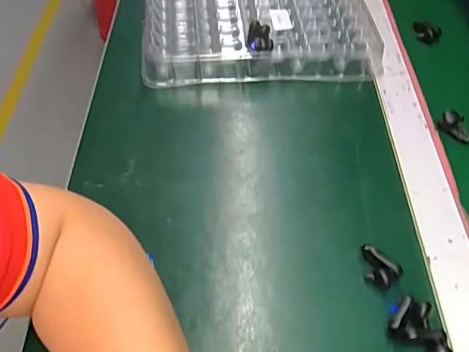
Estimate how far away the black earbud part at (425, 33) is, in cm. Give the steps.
Edge pixels: (414, 30), (441, 30)
Physical span ≈ 3.4 cm
Apparent span = 441 − 414 = 27 px
Focal length ≈ 470 px
Depth = focal length × physical span ÷ apparent span = 470 × 3.4 ÷ 27 = 59.2 cm
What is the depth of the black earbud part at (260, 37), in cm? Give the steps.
Edge pixels: (257, 20), (257, 51)
Physical span ≈ 3.4 cm
Apparent span = 51 − 20 = 31 px
Depth = focal length × physical span ÷ apparent span = 470 × 3.4 ÷ 31 = 51.5 cm
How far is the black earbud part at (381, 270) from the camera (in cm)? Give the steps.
Edge pixels: (360, 247), (400, 276)
Physical span ≈ 3.8 cm
Apparent span = √((400 − 360)² + (276 − 247)²) = 49 px
Depth = focal length × physical span ÷ apparent span = 470 × 3.8 ÷ 49 = 36.4 cm
